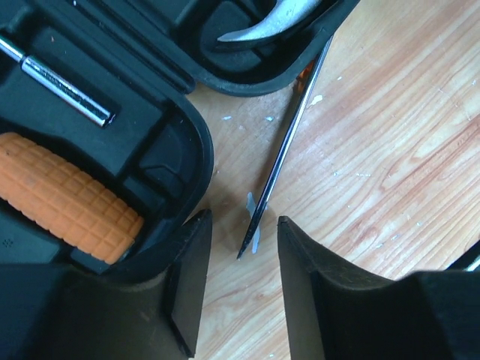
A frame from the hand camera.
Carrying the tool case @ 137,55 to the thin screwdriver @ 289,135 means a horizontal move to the right in the frame.
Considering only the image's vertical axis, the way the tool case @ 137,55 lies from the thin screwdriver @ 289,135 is up.
